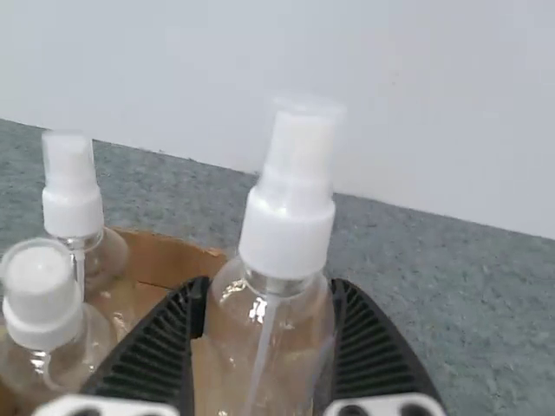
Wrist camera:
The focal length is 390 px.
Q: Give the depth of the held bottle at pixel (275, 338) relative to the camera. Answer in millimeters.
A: 112 millimeters.
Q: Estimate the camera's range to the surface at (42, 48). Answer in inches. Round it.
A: 13 inches.
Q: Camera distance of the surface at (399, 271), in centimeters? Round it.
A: 35 centimeters.
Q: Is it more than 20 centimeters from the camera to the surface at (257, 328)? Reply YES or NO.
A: NO.
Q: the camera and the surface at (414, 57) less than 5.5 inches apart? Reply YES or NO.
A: NO.
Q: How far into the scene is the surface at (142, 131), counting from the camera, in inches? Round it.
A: 15 inches.
